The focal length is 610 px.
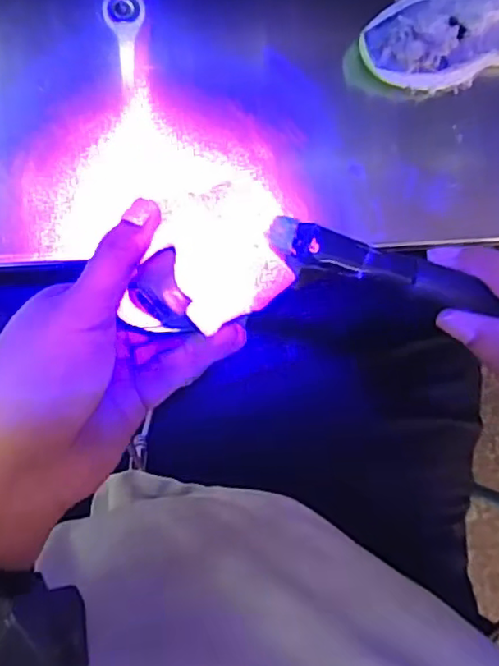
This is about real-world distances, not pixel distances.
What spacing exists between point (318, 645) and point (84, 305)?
204mm

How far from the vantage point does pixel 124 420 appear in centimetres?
28.9

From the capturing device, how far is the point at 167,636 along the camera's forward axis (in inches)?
12.60

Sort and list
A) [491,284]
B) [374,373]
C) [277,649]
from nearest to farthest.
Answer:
[491,284] → [277,649] → [374,373]

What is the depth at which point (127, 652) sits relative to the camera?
30.9 centimetres

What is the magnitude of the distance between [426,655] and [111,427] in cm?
19.5

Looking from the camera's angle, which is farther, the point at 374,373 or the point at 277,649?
the point at 374,373

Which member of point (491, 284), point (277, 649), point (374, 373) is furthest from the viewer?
point (374, 373)

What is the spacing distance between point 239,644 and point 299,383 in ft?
0.916

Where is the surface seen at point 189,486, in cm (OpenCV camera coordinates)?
(-4.8, 11.0, 48.3)

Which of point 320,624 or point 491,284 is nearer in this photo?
point 491,284

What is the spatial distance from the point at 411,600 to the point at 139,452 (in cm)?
21.4

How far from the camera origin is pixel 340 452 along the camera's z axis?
56.7 cm

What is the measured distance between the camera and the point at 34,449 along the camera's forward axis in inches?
9.43

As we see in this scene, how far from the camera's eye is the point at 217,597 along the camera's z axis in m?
0.350

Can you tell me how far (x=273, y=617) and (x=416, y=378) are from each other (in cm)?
26.4

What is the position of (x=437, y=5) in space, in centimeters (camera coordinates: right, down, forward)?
(13.6, -23.8, 42.3)

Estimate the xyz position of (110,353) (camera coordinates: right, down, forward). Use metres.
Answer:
(-0.059, 0.007, 0.258)

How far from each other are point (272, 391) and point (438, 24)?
1.098ft

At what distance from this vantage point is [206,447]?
58.2cm

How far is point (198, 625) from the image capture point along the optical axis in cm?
32.8

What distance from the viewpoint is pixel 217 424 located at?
583 millimetres
